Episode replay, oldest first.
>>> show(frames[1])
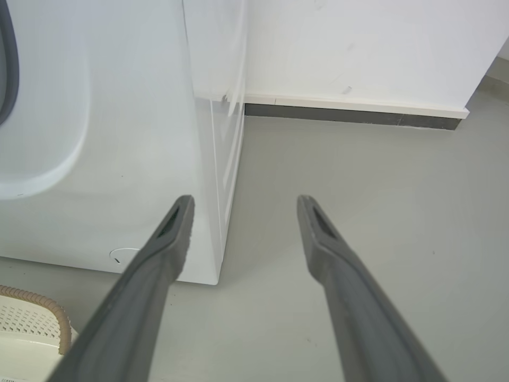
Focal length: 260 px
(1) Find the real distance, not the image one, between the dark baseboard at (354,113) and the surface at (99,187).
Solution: Straight line: 780 millimeters.
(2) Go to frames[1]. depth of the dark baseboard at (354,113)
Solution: It's roughly 835 millimeters from the lens.
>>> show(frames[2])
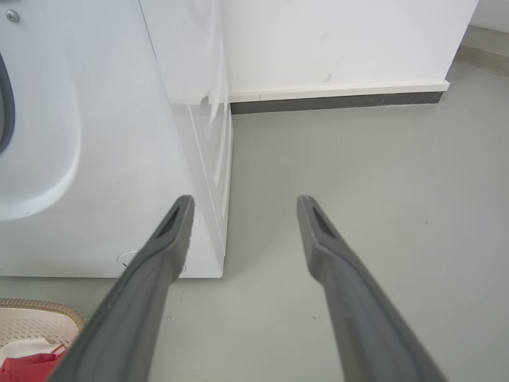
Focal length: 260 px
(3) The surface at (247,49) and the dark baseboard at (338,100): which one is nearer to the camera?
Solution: It's the surface at (247,49).
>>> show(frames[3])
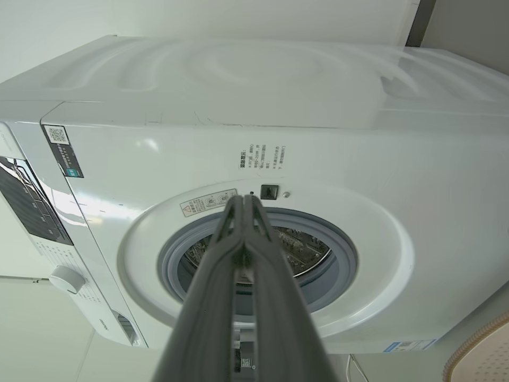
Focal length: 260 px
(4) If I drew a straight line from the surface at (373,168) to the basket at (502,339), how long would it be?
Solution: Roughly 366 millimeters.
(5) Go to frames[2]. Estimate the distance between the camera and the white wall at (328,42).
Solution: The camera is 728 millimeters from the white wall at (328,42).
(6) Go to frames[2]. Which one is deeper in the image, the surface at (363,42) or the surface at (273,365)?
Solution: The surface at (363,42), it's more distant.
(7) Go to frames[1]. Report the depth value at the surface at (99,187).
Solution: Somewhere near 273 millimeters.
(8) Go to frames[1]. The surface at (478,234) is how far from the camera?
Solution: Maybe 599 millimeters.
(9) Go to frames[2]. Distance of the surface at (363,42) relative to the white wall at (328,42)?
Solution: Approximately 98 millimeters.
